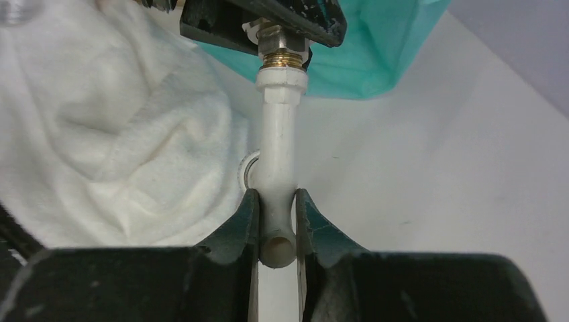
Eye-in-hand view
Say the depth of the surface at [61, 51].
~0.360 metres
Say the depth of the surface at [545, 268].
~0.450 metres
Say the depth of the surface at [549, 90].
~0.531 metres
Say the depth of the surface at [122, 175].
~0.294 metres
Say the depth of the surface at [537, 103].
~0.539 metres
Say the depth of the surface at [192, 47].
~0.381 metres
